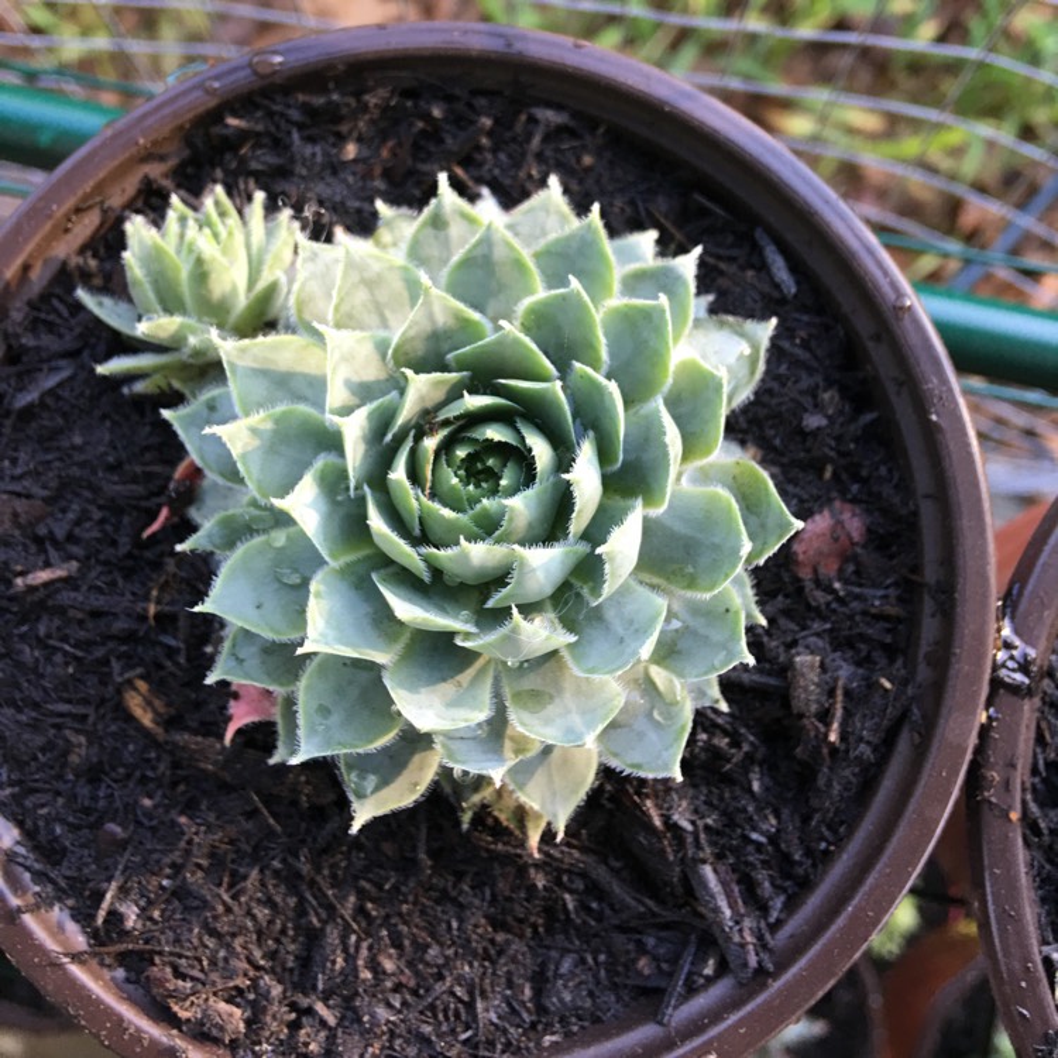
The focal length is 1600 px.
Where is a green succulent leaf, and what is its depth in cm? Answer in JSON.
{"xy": [278, 447], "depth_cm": 22.0}
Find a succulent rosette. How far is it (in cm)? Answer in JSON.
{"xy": [483, 505], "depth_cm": 21.0}
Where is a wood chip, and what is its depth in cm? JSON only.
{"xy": [45, 576], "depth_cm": 25.7}
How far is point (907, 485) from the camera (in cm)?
25.5
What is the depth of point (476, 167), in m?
0.278
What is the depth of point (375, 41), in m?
0.266
